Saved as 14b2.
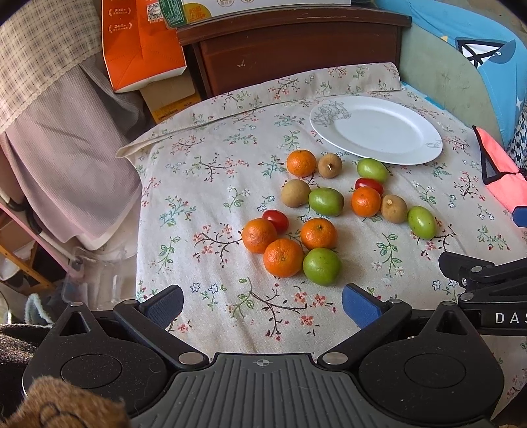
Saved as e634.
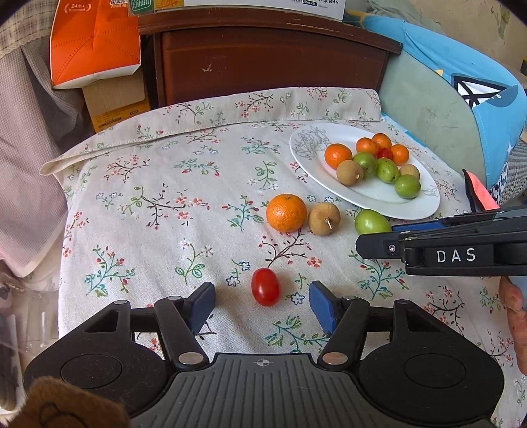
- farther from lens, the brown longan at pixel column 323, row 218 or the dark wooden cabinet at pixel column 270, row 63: the dark wooden cabinet
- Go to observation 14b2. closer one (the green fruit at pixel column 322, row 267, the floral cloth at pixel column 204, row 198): the green fruit
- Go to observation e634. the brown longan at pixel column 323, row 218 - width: 2.7 cm
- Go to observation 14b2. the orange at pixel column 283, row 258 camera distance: 19.2 cm
